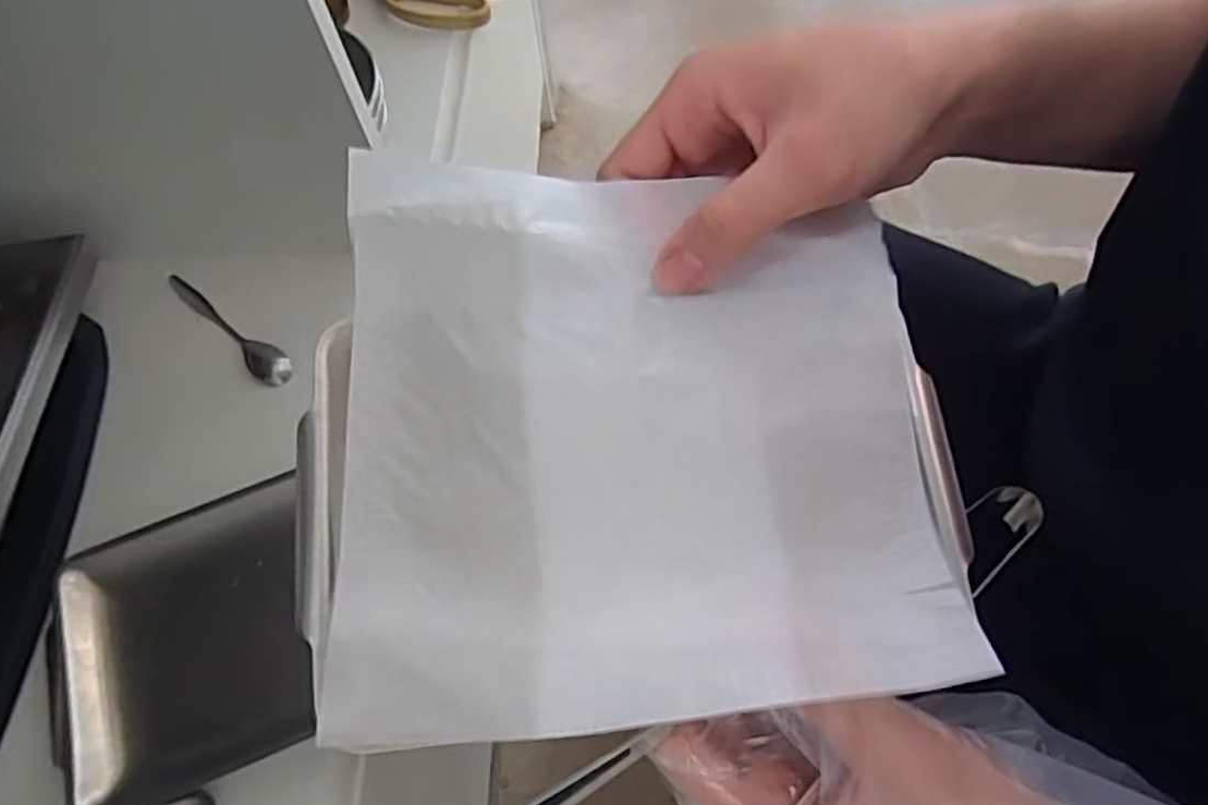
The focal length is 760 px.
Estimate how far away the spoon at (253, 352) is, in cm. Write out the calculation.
Opposite edges: (167, 281), (292, 371)
True span across the view: about 9.7 cm
Span in the image = sqrt((292 - 167)^2 + (371 - 281)^2) = 154 px
Depth = focal length * true span / span in the image = 760 * 9.7 / 154 = 47.9 cm
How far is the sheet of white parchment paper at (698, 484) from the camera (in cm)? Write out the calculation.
Opposite edges: (318, 662), (999, 662)
True span across the view: about 22.4 cm
Span in the image = 999 - 318 = 681 px
Depth = focal length * true span / span in the image = 760 * 22.4 / 681 = 25.0 cm
